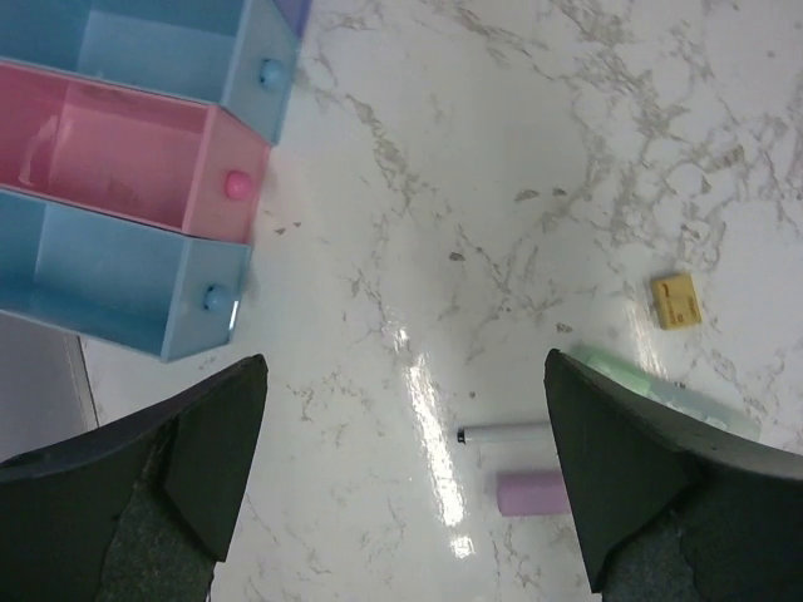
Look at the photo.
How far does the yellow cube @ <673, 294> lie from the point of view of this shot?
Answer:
305 mm.
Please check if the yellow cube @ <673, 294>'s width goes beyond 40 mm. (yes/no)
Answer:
No.
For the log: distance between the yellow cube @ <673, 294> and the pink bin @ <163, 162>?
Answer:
360 mm.
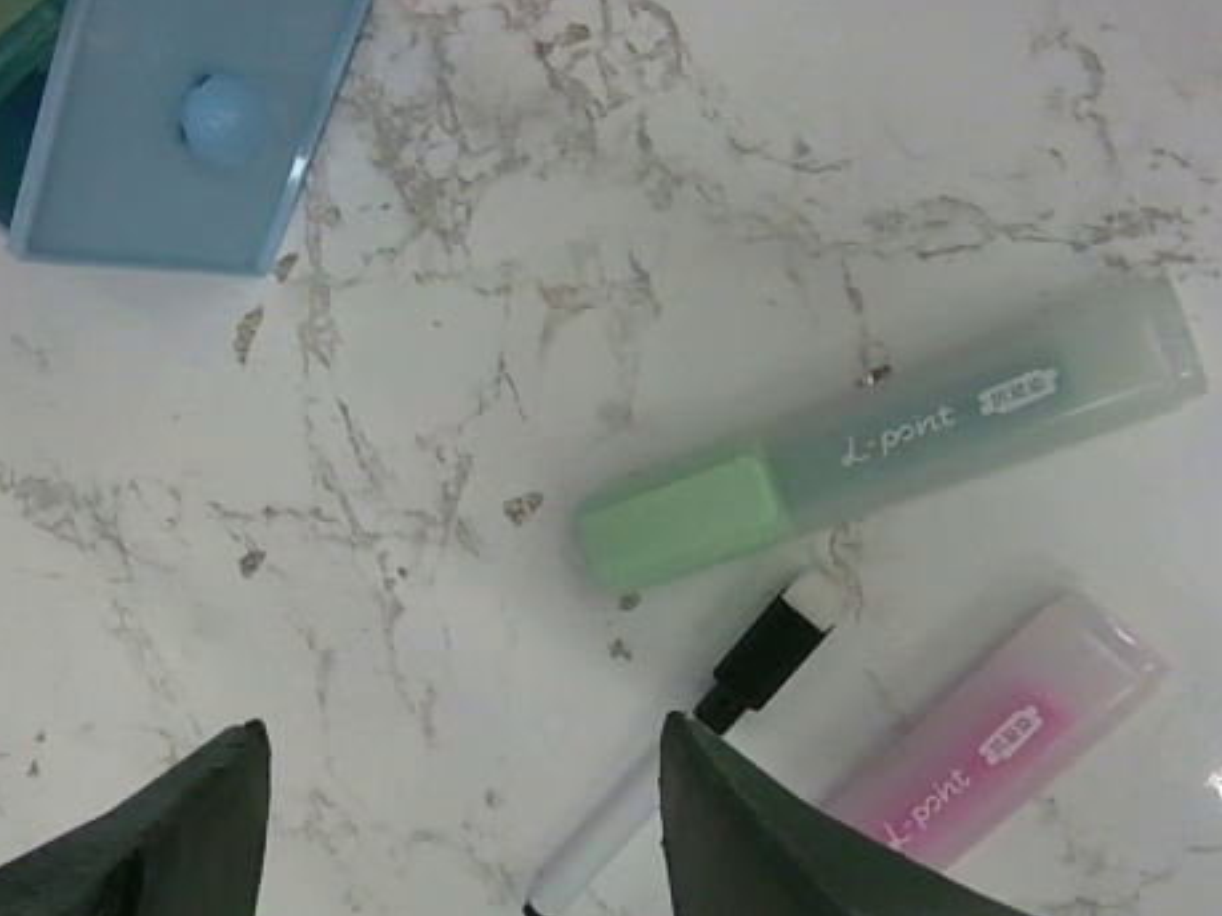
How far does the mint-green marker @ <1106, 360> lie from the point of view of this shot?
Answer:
176 mm.
